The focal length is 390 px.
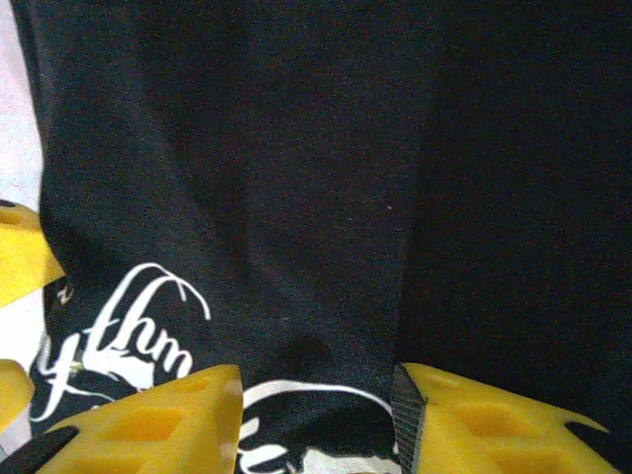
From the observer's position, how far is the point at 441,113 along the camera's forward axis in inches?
3.43

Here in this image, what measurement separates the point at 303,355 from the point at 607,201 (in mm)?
82

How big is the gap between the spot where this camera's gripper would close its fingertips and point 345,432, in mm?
25

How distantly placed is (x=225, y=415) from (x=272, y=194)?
2.36 inches

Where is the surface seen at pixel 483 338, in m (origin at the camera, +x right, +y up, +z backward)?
(0.040, -0.023, -0.090)

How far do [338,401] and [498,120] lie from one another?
81 mm

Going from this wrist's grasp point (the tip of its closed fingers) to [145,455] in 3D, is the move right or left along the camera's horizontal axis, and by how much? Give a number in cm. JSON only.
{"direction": "left", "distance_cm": 2.6}

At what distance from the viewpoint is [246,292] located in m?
0.120

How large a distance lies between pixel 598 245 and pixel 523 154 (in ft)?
0.076

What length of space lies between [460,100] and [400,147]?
0.017 metres

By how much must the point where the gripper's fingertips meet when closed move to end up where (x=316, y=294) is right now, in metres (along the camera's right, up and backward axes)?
(0.000, 0.019, -0.015)

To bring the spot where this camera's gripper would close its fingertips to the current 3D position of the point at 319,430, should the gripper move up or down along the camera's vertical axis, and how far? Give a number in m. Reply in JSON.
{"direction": "down", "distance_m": 0.020}

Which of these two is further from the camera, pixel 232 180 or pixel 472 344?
pixel 232 180

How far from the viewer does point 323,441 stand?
0.360ft

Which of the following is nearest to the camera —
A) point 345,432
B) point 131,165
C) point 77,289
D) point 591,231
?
point 591,231

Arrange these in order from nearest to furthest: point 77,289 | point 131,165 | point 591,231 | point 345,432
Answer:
point 591,231 < point 345,432 < point 131,165 < point 77,289

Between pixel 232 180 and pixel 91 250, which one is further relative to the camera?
pixel 91 250

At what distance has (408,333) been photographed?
3.86 inches

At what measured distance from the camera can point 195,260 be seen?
0.429 feet

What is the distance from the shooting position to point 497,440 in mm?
58

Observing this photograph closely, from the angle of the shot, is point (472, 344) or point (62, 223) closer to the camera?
point (472, 344)

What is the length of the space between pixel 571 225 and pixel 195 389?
3.28 inches

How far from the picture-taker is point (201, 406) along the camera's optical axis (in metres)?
0.070

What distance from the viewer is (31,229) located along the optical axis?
15.9 centimetres

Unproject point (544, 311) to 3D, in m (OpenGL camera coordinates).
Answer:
(0.050, -0.016, -0.083)

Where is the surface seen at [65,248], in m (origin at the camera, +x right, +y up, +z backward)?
(-0.102, -0.004, -0.160)

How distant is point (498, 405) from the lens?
0.070 meters
